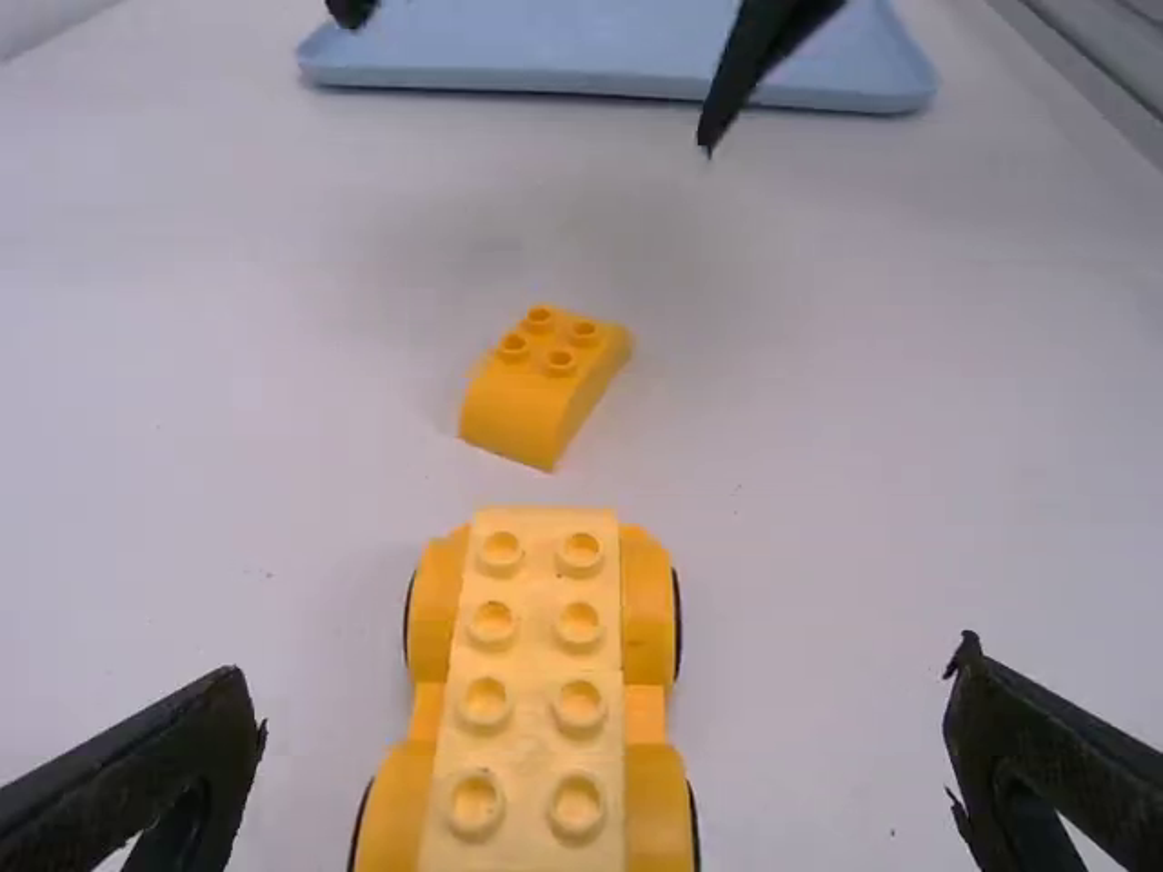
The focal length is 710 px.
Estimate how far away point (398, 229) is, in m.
0.310
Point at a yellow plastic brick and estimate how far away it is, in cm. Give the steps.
Position in the image: (542, 380)
Opposite edges: (491, 452), (583, 318)
Span in the image = √((583 − 491)² + (452 − 318)²) = 163 px
Actual span ≈ 5.2 cm
Depth = focal length × actual span ÷ span in the image = 710 × 5.2 ÷ 163 = 22.7 cm
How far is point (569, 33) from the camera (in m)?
0.481
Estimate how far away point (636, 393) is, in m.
0.241
